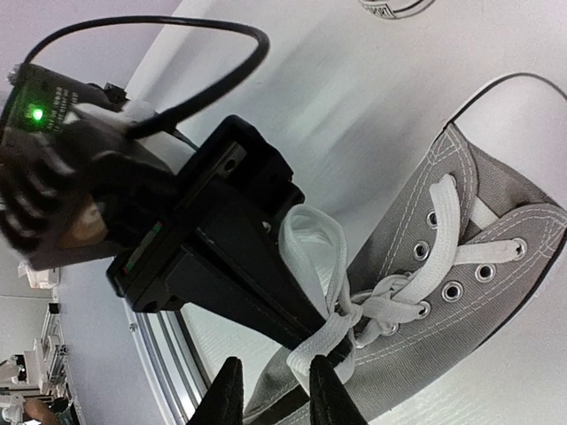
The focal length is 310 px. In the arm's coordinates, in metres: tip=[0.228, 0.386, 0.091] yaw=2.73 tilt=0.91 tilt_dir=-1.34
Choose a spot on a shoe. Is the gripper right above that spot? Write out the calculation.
Shoe: pixel (465, 245)
Spot straight below the gripper: (378, 325)
Offset right in the image: about 0.056 m
Offset up in the image: about 0.040 m
Image right, in the arm's axes = (cos(yaw), sin(yaw)) = (cos(2.73), sin(2.73)) = (-0.916, 0.400)
Image up, in the arm's axes = (-sin(yaw), cos(yaw)) = (-0.400, -0.916)
Move = offset right * image right + offset up * image up = 0.056 * (-0.916, 0.400) + 0.040 * (-0.400, -0.916) = (-0.067, -0.014) m
Target = tip + move = (0.228, 0.386) + (-0.067, -0.014) = (0.161, 0.372) m
Distance to move = sqrt((-0.067)^2 + (-0.014)^2) = 0.068 m
Lined up (within 0.02 m)? 0.068 >= 0.02, so no
